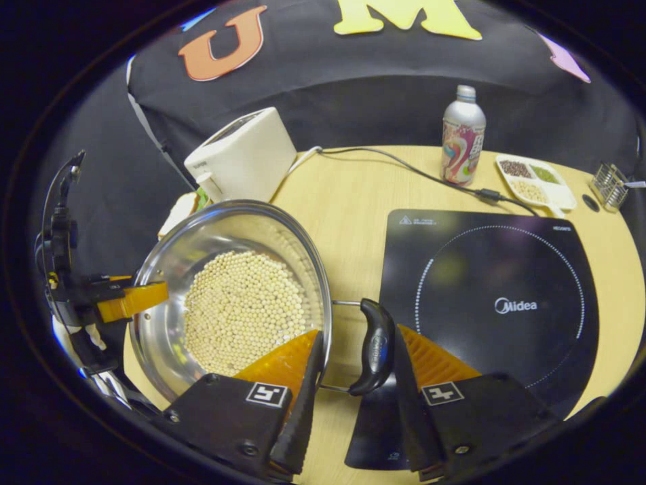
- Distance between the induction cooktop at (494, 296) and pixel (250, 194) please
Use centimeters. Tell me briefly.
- Straight line: 39.4 centimetres.
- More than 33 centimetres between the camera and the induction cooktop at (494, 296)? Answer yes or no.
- no
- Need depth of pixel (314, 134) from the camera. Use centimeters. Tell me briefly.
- Pixel (314, 134) sits about 57.2 centimetres away.
